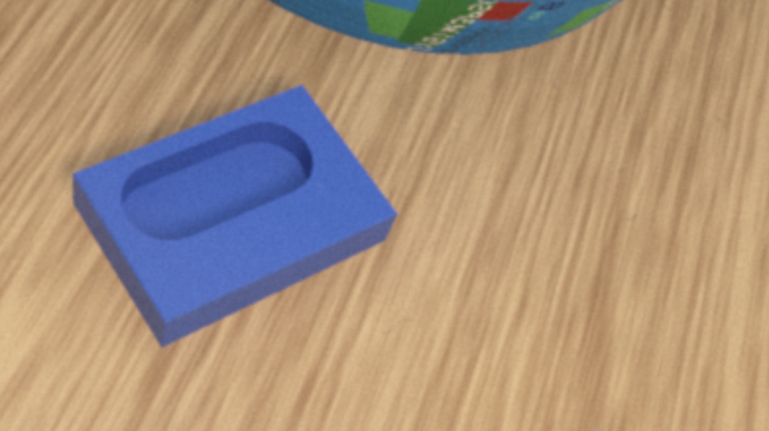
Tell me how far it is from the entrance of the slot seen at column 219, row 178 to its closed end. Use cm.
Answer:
1
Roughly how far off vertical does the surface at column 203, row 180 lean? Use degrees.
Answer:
90
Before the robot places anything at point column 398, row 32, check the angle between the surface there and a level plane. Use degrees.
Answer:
69
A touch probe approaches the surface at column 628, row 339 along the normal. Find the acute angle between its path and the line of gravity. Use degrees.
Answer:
0
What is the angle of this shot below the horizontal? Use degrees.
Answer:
54
